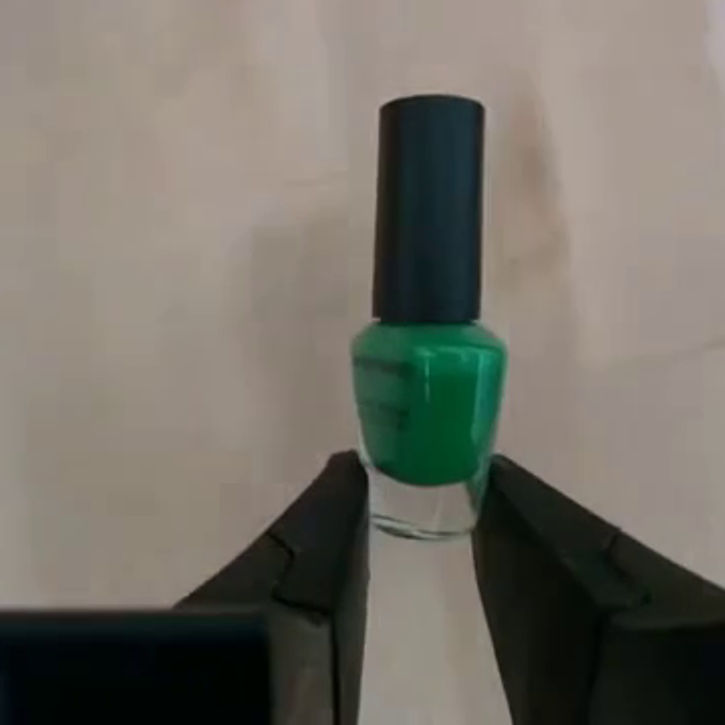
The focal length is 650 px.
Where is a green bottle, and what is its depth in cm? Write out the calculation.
Position in the image: (425, 353)
Endpoints: (428, 95), (428, 538)
Size in pixels = 538 - 95 = 443 px
Real size ≈ 5.8 cm
Depth = focal length × real size / size in pixels = 650 × 5.8 / 443 = 8.5 cm
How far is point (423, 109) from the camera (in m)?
0.083
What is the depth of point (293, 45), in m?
0.148
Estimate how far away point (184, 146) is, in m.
0.146
